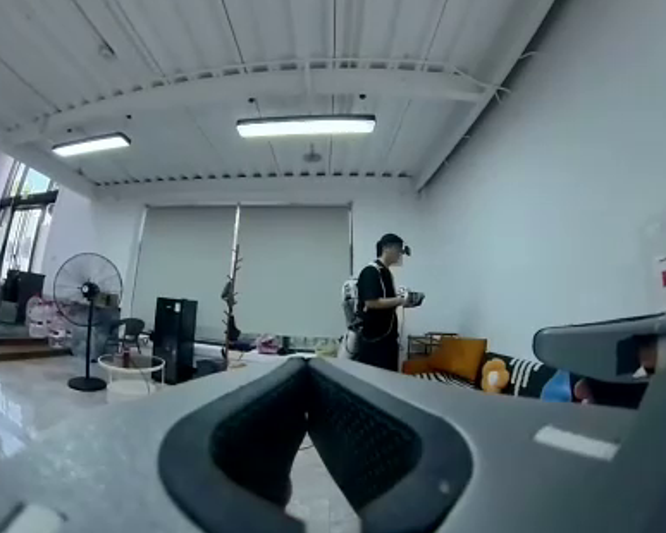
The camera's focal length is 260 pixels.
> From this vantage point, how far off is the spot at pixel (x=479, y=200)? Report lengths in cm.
Approximately 242.3 cm.
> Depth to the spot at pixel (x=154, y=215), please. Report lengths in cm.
Somewhere near 369.7 cm.
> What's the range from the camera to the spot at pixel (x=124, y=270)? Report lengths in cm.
I'd estimate 341.3 cm.
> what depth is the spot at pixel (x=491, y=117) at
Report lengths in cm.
The depth is 206.0 cm.
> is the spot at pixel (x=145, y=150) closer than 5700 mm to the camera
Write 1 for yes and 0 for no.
1
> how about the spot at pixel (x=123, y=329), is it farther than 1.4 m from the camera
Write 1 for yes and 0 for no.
1
